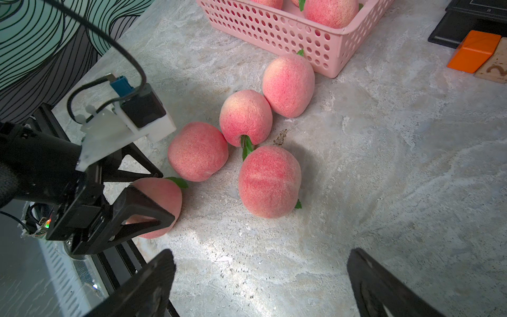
* **required jaw opening for the peach at <270, 173>:** 7 cm.
* **depth reading for the pink basket at <277, 30>:** 28 cm.
